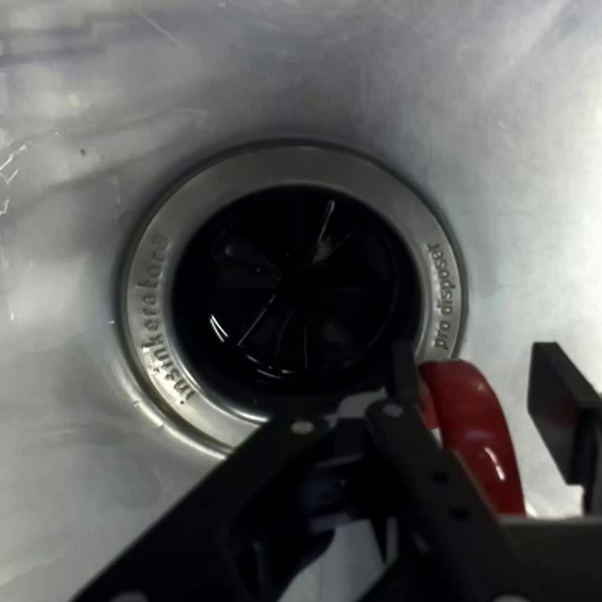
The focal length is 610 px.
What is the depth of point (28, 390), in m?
0.21
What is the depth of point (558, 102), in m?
0.19
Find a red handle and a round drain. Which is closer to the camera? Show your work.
Red handle: at (472, 423), depth: about 15.1 cm
Round drain: at (290, 270), depth: about 22.4 cm
Depths: 15.1 < 22.4
Closer to the camera: red handle
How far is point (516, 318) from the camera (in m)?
0.22
